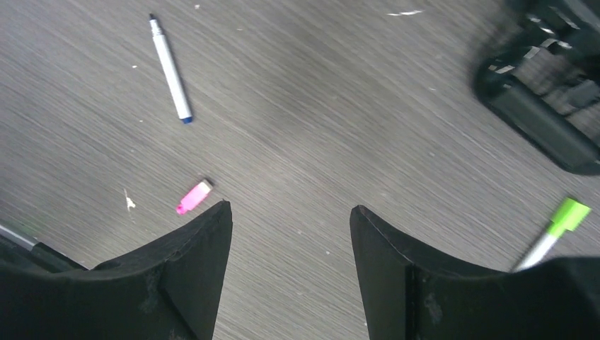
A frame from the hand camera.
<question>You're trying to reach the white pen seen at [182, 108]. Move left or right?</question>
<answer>Left.</answer>
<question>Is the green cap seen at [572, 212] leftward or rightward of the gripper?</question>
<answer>Right.</answer>
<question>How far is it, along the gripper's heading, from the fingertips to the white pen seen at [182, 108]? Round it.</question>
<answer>12 cm.</answer>
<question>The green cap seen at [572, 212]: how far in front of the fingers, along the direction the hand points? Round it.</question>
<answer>6 cm.</answer>
